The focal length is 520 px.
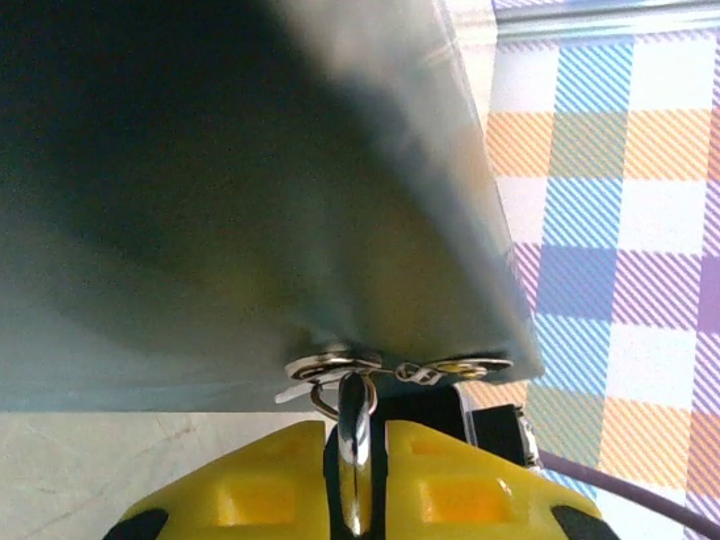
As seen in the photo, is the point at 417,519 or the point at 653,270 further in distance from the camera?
the point at 653,270

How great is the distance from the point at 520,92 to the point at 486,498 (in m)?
0.707

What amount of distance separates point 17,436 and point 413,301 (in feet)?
0.340

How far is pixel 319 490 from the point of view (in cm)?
6.9

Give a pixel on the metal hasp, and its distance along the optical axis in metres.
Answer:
(333,364), 0.106 metres

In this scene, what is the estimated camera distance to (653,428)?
23.38 inches

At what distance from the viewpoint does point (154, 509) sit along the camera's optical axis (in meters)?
0.063

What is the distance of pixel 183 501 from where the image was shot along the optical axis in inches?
2.58

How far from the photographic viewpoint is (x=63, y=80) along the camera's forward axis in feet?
0.128

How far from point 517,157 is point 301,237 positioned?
2.221 ft

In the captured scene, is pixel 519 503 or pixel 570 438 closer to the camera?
pixel 519 503

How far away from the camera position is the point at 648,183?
62.5 cm

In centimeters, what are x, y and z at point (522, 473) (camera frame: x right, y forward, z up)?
(2.2, 7.2, -2.8)

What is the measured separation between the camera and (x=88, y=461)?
142 mm

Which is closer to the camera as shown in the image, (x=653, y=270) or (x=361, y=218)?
(x=361, y=218)

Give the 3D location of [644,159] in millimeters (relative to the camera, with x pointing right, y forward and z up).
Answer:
(349, 630, 136)

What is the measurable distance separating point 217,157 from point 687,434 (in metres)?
0.683

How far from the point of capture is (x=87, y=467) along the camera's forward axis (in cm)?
14.1
